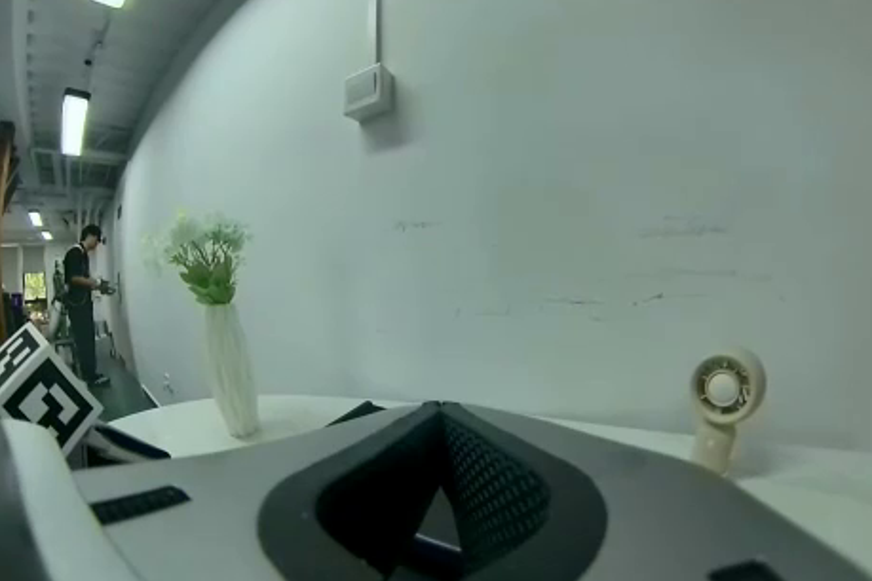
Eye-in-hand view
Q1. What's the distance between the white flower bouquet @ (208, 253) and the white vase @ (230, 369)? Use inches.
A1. Approximately 6.8 inches.

